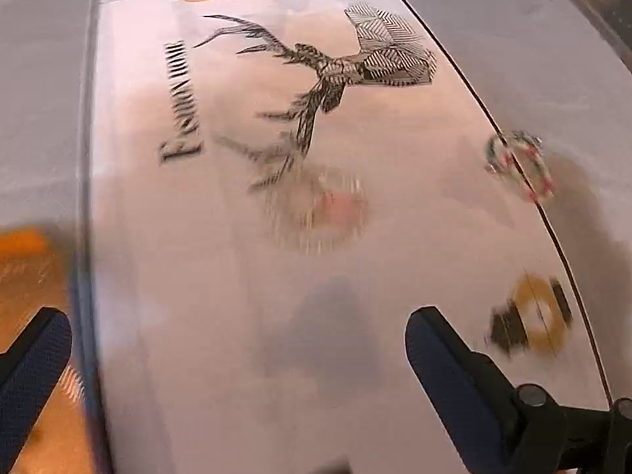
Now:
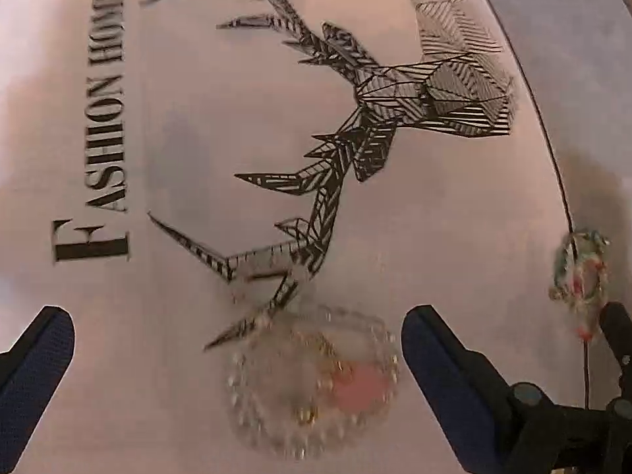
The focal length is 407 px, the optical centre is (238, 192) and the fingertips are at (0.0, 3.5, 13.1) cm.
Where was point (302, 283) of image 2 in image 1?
[298, 159]
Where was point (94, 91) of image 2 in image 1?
[174, 89]
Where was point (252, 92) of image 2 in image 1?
[259, 80]
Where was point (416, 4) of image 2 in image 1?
[355, 24]
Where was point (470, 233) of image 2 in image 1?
[407, 134]
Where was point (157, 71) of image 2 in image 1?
[207, 76]
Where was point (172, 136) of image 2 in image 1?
[219, 103]
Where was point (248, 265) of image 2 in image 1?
[266, 153]
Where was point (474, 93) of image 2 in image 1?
[399, 64]
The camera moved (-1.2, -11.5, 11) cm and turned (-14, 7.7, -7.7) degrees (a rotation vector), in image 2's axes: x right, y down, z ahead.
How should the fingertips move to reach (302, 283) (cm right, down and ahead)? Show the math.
Same point in image 1: (298, 159)
Lens distortion: small
Corrected for the turn = (298, 159) rotated by (14, -7.7, 7.7) degrees = (255, 61)
Parallax in y = 61 - 283 = -222 px
Pixels from centre = 61 - 192 = -131 px
Depth = (focal length * move down - pixels from centre * move ahead) / parallax = (407 * (-11.5) - (-131) * 11) / (-222) = (-4680.5 - (-1441)) / (-222) = -3239.5 / (-222) = 14.6 cm
Right of the camera = (x - centre x) * depth / focal length = (302 - 238) * 14.6 / 407 = 2.3 cm
Down from the camera = (y - centre y) * depth / focal length = (283 - 192) * 14.6 / 407 = 3.3 cm
Offset = (right, down, depth) - fingertips = (2.3, 3.3, 14.6) - (0.0, 3.5, 13.1) = (2.3, -0.2, 1.5) cm
Would closing now pinch that exact spot? no
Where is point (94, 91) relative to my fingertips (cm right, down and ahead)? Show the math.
Same point in image 1: (174, 89)
Lens distortion: small
Corrected for the turn = (174, 89) rotated by (14, -7.7, 7.7) degrees = (130, -44)
Parallax in y = -44 - 91 = -135 px
Pixels from centre = -44 - 192 = -236 px
Depth = (focal length * move down - pixels from centre * move ahead) / parallax = (407 * (-11.5) - (-236) * 11) / (-135) = (-4680.5 - (-2596)) / (-135) = -2084.5 / (-135) = 15.4 cm
Right of the camera: about -5.8 cm
Down from the camera: about -4.1 cm
Offset = (right, down, depth) - fingertips = (-5.8, -4.1, 15.4) - (0.0, 3.5, 13.1) = (-5.8, -7.6, 2.3) cm
Would closing now pinch that exact spot? no
